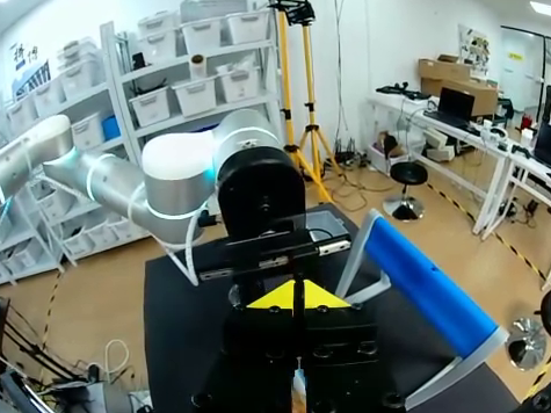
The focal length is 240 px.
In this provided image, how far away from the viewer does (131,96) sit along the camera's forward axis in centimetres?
152.8

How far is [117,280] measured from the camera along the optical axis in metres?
1.66

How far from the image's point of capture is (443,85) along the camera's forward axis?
2265 millimetres

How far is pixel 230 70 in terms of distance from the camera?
146.5cm

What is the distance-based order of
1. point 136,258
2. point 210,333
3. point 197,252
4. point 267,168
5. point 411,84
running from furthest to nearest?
point 411,84
point 136,258
point 197,252
point 210,333
point 267,168

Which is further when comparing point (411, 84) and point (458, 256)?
point (411, 84)

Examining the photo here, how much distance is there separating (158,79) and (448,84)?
3.22 meters

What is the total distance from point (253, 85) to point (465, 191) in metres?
2.23

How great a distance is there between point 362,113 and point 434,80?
111.8cm

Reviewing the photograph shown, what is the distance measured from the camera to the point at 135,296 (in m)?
1.51

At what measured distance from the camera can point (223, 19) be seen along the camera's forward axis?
128.7 cm

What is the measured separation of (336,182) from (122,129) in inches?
79.08

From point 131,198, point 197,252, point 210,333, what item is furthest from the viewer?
point 197,252

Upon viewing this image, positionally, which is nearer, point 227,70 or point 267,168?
point 267,168

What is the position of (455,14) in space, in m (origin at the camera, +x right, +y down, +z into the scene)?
(2.655, -2.939, 2.061)

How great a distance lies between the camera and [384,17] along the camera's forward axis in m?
1.98

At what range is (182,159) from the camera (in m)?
0.29

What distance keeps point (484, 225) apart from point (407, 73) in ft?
7.03

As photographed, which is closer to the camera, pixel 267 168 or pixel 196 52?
pixel 267 168

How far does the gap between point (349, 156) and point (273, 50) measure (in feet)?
5.27

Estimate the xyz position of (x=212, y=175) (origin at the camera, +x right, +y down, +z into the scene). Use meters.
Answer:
(-0.086, -0.041, 0.325)

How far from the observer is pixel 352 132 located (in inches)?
106.12

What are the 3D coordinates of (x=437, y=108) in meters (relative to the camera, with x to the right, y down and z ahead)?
(1.419, -0.864, 1.687)
